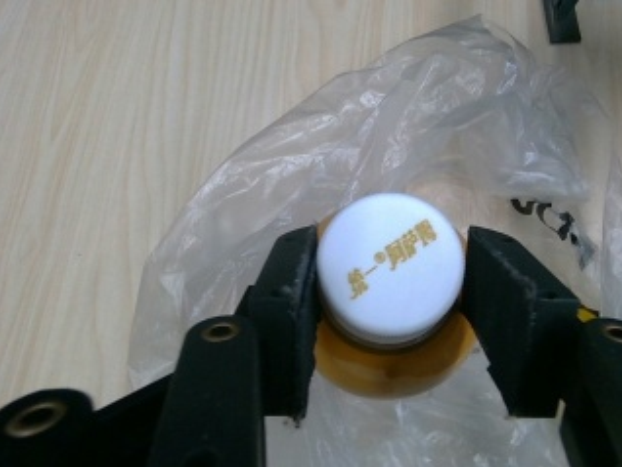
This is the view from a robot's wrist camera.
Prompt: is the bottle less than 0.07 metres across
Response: yes

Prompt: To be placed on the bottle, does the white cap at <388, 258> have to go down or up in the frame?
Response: down

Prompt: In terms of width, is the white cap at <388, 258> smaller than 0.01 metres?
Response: no

